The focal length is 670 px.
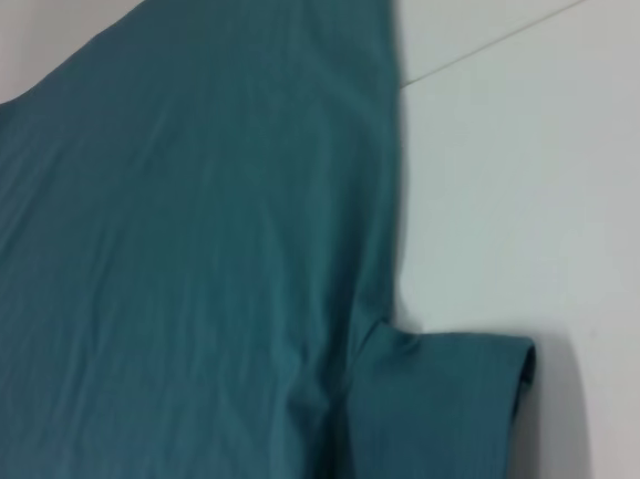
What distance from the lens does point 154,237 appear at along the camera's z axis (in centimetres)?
48.0

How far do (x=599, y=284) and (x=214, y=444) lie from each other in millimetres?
206

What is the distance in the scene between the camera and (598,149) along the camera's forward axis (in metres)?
0.293

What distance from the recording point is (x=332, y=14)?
1.539ft

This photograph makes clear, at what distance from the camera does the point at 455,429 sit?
0.269 metres

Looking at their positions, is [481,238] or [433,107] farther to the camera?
[433,107]

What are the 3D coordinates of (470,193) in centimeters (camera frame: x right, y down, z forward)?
(7.3, -2.3, 32.6)

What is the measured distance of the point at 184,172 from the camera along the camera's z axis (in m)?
0.496

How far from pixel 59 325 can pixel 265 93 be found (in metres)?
0.228

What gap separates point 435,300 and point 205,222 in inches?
7.65

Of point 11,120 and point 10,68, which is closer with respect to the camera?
point 11,120

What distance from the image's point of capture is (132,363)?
0.428 m

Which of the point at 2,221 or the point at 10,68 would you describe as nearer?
the point at 2,221

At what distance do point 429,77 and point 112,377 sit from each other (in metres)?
0.270

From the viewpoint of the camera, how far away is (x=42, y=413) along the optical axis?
1.521 ft

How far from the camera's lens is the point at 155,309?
17.29 inches

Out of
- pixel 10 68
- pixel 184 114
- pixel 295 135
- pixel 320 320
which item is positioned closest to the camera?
pixel 320 320

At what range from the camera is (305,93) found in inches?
17.59

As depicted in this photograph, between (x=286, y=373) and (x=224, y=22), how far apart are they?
342 millimetres

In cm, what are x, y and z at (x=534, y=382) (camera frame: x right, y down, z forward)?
(8.5, 5.7, 26.5)

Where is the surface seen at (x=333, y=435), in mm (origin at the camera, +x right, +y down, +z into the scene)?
(6, 89, 306)

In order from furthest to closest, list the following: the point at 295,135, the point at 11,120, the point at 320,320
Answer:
the point at 11,120 > the point at 295,135 > the point at 320,320

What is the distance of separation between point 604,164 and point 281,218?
185 millimetres
